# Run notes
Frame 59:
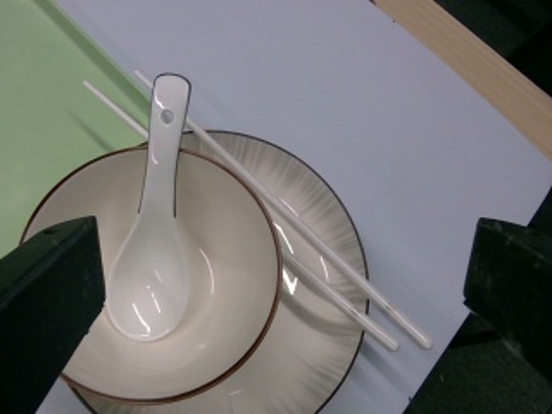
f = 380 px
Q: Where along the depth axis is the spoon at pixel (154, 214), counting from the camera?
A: 0.186 meters
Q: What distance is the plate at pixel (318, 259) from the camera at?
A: 0.246 meters
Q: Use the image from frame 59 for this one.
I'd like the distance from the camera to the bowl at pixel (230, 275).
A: 0.217 meters
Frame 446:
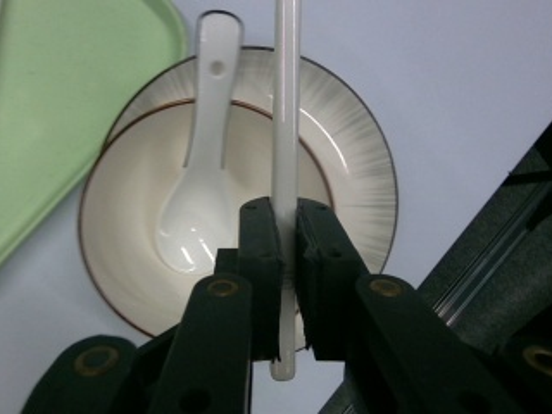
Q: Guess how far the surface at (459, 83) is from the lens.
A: 0.286 meters
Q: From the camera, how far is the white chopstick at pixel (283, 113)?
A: 0.095 meters
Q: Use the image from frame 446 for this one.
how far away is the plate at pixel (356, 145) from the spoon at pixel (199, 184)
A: 0.109 meters
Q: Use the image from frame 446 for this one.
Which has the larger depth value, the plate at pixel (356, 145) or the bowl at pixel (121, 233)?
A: the plate
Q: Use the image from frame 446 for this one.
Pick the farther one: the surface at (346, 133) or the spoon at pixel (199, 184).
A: the surface at (346, 133)
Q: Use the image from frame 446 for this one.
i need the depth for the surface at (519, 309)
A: 1.217 meters
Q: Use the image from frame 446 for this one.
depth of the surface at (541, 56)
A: 0.307 meters
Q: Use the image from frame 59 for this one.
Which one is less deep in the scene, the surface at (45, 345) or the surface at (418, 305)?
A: the surface at (45, 345)
